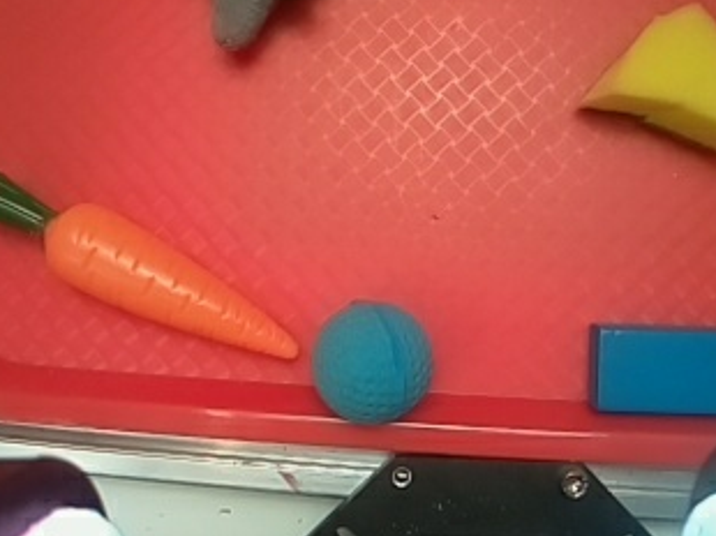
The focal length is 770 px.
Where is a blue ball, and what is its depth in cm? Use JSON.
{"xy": [373, 363], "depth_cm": 25.0}
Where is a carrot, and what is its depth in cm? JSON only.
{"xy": [137, 273], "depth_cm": 26.8}
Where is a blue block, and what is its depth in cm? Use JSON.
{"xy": [680, 373], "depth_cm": 26.8}
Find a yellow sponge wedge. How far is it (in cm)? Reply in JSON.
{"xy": [689, 86], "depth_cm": 26.3}
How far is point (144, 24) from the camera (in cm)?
29.0
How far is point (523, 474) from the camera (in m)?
0.266
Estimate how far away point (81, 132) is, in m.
0.288
